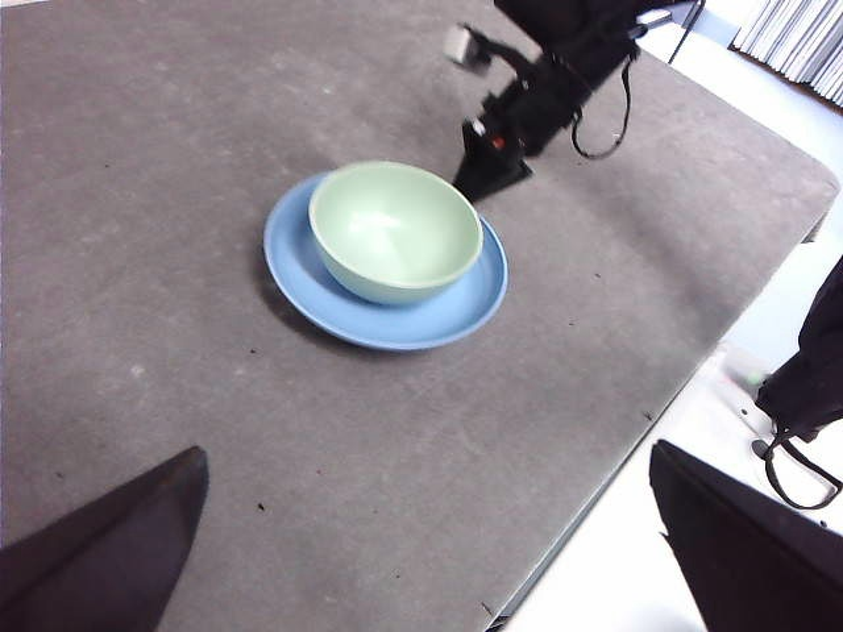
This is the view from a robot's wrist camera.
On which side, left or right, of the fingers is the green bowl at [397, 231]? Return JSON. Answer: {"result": "left"}
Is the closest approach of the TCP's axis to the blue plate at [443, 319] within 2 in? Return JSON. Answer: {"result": false}
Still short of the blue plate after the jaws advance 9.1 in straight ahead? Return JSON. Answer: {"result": true}
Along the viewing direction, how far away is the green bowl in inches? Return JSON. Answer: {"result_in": 21.1}
